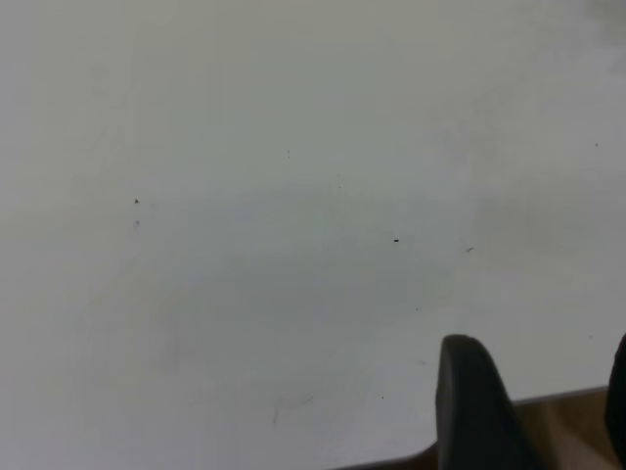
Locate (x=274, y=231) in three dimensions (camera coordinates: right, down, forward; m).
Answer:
(-0.036, -0.008, 0.469)

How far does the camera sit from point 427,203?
0.48m

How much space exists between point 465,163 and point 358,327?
16.9cm

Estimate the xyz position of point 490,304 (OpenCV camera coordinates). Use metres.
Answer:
(0.125, 0.046, 0.441)

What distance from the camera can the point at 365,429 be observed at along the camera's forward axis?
0.40 metres

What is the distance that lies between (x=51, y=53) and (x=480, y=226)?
0.41 metres

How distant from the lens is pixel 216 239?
1.528 ft

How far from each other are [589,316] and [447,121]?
196 millimetres

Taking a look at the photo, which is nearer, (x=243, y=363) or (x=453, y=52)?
(x=243, y=363)

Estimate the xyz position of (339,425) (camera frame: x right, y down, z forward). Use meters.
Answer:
(0.013, 0.123, 0.403)

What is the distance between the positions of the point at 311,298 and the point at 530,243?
17.4 cm

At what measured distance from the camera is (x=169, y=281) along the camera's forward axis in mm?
450

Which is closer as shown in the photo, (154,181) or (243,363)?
(243,363)

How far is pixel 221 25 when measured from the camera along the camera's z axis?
0.57 metres

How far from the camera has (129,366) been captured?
0.42 metres

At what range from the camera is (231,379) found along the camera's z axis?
41.7 cm

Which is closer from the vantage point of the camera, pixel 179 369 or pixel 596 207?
pixel 179 369

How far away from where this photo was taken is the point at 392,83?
0.54m

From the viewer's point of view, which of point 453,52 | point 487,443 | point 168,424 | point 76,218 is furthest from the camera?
point 453,52

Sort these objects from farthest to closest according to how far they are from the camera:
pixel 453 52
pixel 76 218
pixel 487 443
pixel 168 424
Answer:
pixel 453 52 > pixel 76 218 > pixel 168 424 > pixel 487 443

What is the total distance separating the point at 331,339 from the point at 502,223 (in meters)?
0.16

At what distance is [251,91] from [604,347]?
34.9 centimetres

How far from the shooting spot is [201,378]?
41.7 centimetres
